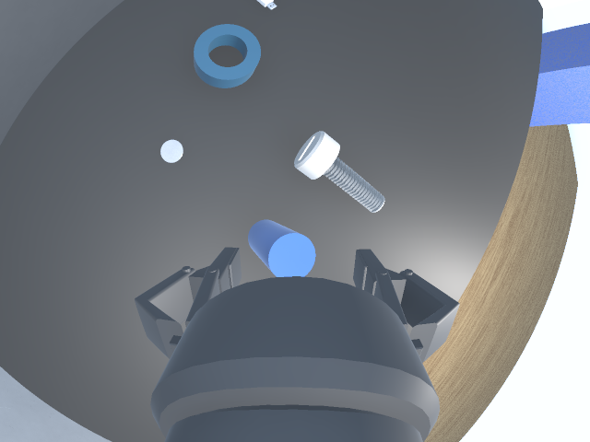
<question>Tell which is farther away: the cylinder at column 282, row 249 or the coin at column 171, row 151.</question>
<answer>the coin</answer>
<question>Tell me how far into the scene the bolt at column 338, row 170 sits, measured from the camera.</question>
<answer>213 millimeters</answer>
<question>Please compute the straight-line distance between the spot at pixel column 519, row 75 and the bolt at column 338, row 170.</question>
<answer>580 millimeters</answer>
<question>Please identify which of the spot at pixel column 424, row 13 and the spot at pixel column 246, row 119 is nearest the camera.</question>
<answer>the spot at pixel column 246, row 119</answer>
<question>Which is more close to camera, the spot at pixel column 113, row 18 or the spot at pixel column 104, row 12?</question>
<answer>the spot at pixel column 113, row 18</answer>
<question>What distance separates the spot at pixel column 519, row 75 from the camera?</question>
<answer>380 millimeters</answer>
<question>I need to know which of the spot at pixel column 116, row 127 and the spot at pixel column 402, row 119 is farther from the camera.</question>
<answer>the spot at pixel column 402, row 119</answer>
<question>What is the Euclidean distance between the cylinder at column 282, row 249 and the spot at pixel column 104, row 12?</question>
<answer>622 millimeters</answer>
